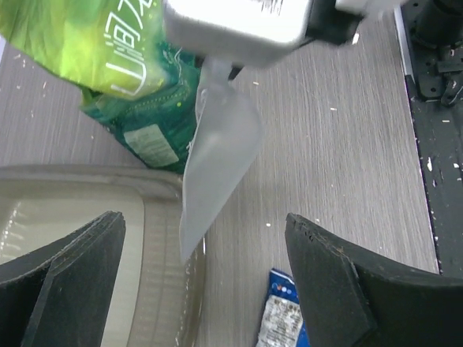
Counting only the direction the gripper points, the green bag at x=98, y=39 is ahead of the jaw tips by 7.9 inches.
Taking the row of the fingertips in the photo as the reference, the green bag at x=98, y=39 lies above it.
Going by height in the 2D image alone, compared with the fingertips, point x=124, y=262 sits lower.
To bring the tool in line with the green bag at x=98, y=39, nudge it left.
